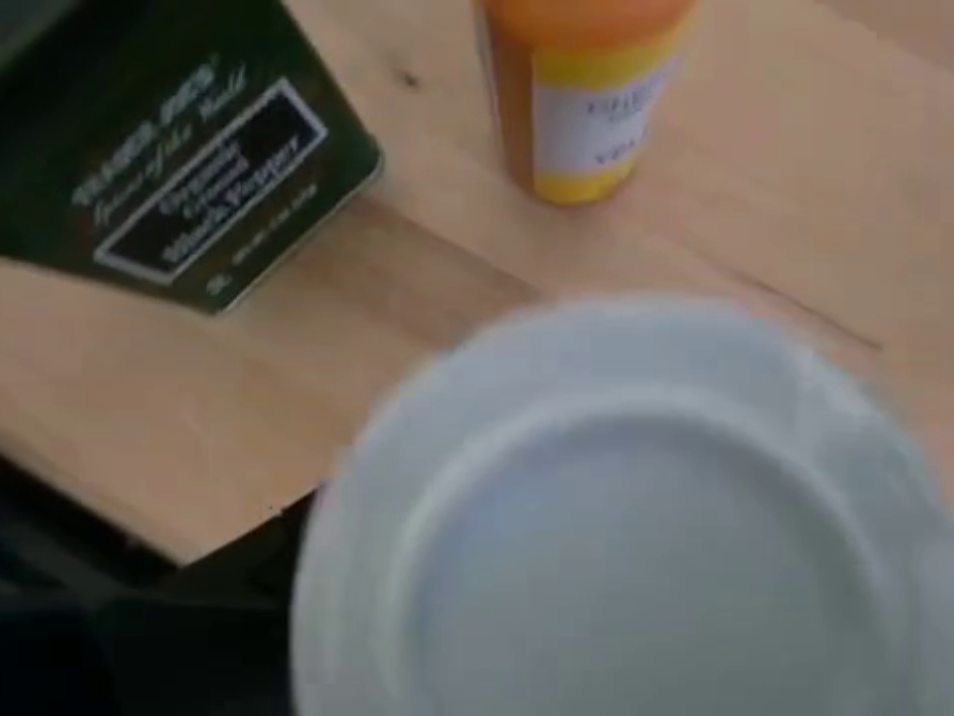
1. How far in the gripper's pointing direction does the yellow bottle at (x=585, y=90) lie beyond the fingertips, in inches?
around 0.4 inches
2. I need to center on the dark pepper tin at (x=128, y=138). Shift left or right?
left
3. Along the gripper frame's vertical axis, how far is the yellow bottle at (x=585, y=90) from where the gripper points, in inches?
up 2.3 inches
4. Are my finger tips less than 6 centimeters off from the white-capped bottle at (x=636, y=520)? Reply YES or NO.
YES
